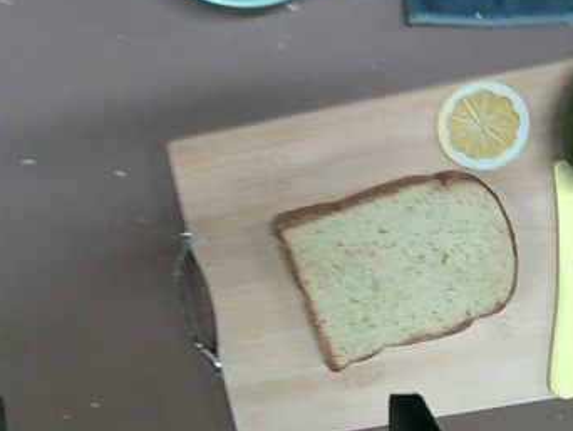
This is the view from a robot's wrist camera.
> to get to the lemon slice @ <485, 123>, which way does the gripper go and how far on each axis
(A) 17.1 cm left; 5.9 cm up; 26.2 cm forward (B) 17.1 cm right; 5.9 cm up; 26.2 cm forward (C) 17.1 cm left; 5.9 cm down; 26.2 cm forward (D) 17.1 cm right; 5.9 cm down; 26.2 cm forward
B
